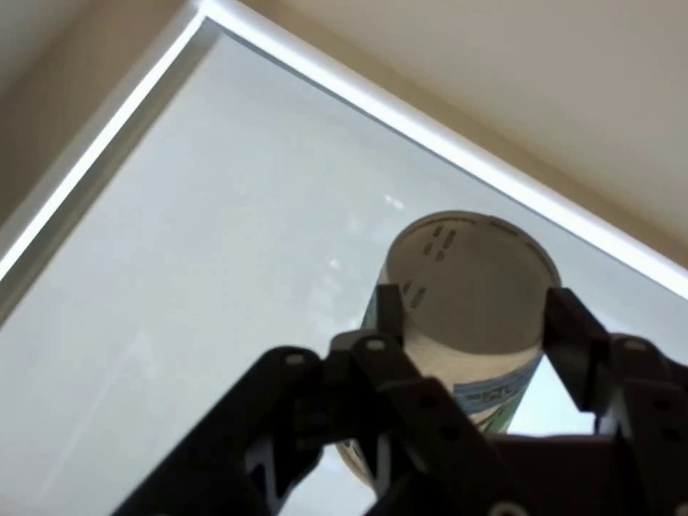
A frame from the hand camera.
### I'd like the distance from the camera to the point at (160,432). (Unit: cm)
89.4 centimetres

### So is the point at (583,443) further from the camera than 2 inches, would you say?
yes

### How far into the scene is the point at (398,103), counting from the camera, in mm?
1054 millimetres

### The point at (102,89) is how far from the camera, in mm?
925 millimetres

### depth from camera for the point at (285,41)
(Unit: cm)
109.7 centimetres

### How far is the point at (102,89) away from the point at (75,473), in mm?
630 millimetres

